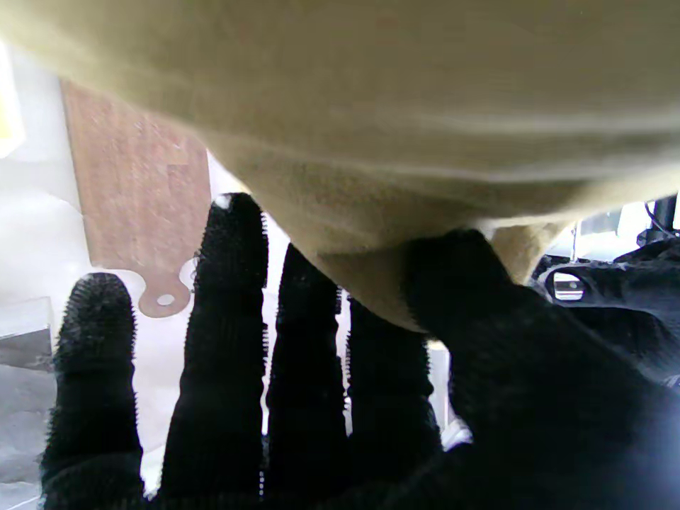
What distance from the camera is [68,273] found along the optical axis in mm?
374

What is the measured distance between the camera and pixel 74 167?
1.236 ft

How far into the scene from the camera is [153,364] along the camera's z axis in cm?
45.0

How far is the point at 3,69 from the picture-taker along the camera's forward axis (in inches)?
12.98

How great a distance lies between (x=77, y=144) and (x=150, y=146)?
0.078 m

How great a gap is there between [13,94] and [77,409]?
403 millimetres

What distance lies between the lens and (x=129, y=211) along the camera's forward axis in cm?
41.9

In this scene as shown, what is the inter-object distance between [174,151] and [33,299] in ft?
0.738

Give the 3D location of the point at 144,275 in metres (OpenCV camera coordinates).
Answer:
(-0.232, 0.024, 0.435)

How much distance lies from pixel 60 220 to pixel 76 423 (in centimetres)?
37.2

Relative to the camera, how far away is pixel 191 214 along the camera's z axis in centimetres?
47.8

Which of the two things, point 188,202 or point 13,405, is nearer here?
point 13,405

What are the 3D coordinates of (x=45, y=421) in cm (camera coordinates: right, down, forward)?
(-29.9, 17.0, 35.8)

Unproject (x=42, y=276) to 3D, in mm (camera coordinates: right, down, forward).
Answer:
(-300, 22, 357)

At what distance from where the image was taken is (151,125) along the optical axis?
43.4cm

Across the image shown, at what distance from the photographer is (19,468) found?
342 mm

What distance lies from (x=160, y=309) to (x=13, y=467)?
207 mm

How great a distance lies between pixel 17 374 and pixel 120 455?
1.235 ft

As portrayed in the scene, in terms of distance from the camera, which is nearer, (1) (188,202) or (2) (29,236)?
(2) (29,236)

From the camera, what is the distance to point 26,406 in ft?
1.138
